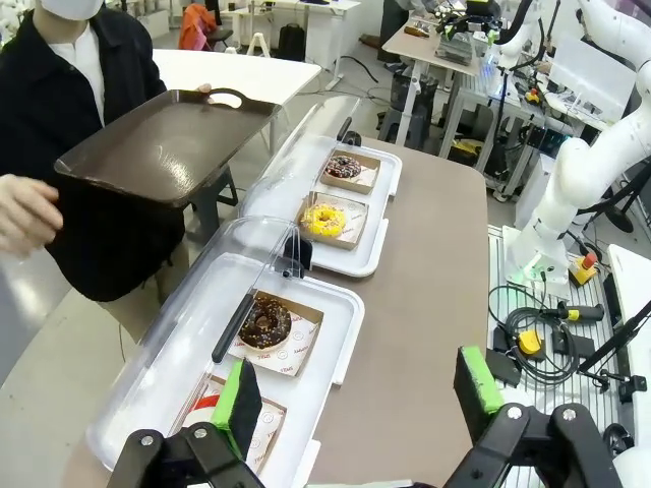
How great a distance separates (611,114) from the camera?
168.6 centimetres

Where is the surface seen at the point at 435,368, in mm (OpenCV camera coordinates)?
(192, 206, 598)

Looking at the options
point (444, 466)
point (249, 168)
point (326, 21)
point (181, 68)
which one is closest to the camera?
point (444, 466)

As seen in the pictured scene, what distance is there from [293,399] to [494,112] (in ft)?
7.24

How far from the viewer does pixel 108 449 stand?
0.42 metres

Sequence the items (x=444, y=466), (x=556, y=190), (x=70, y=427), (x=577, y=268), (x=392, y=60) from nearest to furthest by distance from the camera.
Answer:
1. (x=444, y=466)
2. (x=556, y=190)
3. (x=577, y=268)
4. (x=70, y=427)
5. (x=392, y=60)

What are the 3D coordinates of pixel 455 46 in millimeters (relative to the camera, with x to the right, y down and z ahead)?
(843, -1312, 2040)

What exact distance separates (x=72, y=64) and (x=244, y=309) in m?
0.44

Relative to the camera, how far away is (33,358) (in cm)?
130.9

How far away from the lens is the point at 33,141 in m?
0.39

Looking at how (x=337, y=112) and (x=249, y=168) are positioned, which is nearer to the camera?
(x=337, y=112)

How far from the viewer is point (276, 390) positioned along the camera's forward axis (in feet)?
1.77

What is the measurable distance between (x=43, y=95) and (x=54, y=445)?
4.661ft

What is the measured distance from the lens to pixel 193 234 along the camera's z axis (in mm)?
1833

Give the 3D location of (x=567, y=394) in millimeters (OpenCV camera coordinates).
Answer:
(595, 358, 720)

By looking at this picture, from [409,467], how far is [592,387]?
0.62 metres

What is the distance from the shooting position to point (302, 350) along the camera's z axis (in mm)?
590

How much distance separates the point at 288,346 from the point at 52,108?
52.5cm

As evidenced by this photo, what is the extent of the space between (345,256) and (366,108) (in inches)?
109.54

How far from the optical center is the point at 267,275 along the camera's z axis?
671 mm

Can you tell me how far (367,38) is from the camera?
4295 millimetres

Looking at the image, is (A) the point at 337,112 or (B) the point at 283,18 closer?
(A) the point at 337,112

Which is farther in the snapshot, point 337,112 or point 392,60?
point 392,60
